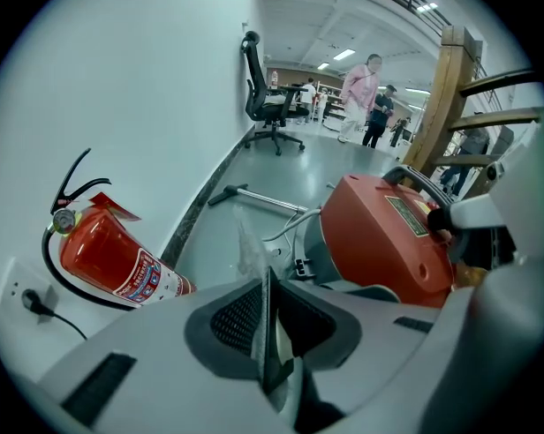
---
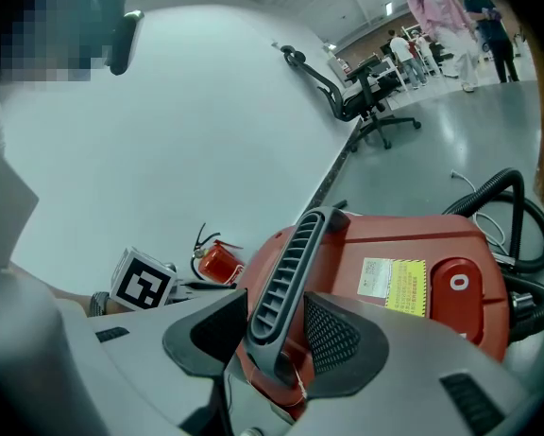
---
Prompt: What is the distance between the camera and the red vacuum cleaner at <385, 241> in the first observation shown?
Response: 8.3 cm

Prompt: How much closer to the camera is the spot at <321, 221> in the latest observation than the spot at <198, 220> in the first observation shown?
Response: 51.0 cm

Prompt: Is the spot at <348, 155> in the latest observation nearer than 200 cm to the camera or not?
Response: Yes

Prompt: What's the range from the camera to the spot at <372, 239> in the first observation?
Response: 9.5 cm

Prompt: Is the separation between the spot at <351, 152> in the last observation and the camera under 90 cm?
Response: No

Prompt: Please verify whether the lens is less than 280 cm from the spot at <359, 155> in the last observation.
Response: Yes

